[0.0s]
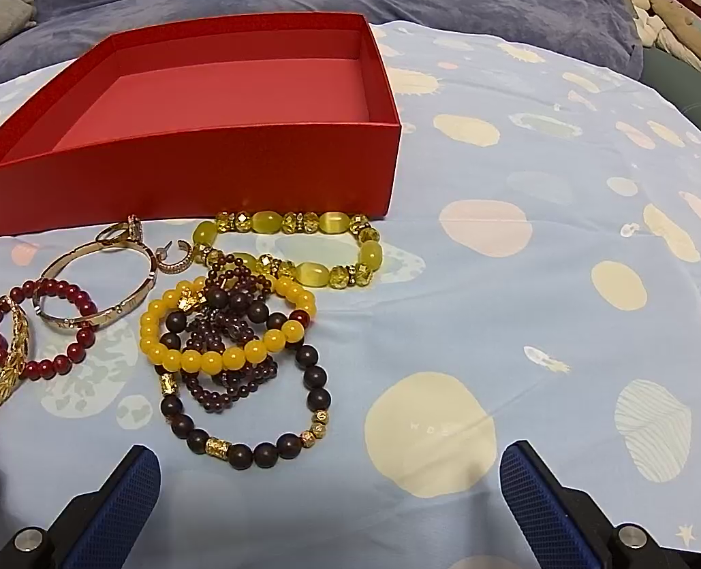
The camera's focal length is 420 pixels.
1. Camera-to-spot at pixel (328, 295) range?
17.1cm
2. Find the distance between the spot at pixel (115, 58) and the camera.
32.2cm
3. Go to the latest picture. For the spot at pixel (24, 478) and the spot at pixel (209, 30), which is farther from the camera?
The spot at pixel (209, 30)
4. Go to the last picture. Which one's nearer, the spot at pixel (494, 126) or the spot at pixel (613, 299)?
The spot at pixel (613, 299)
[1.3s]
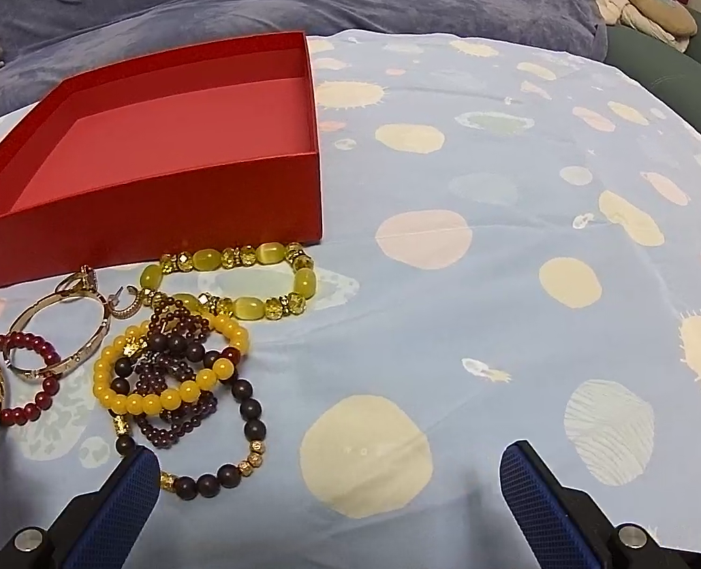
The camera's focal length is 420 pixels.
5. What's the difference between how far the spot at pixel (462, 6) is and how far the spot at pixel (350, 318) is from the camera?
68.6cm
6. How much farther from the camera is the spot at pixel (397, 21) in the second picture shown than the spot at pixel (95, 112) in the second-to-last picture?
54.4cm
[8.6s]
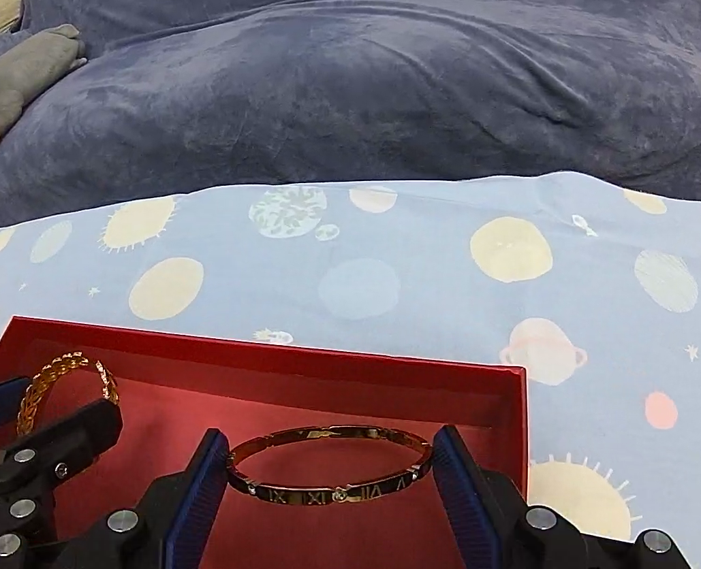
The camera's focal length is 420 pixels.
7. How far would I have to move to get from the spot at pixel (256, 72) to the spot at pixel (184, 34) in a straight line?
41.9cm
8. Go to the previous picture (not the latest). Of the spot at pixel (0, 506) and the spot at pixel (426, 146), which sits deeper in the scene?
The spot at pixel (426, 146)
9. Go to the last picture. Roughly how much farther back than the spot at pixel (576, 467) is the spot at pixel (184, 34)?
69.3cm
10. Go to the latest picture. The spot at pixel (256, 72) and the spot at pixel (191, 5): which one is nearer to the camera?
The spot at pixel (256, 72)
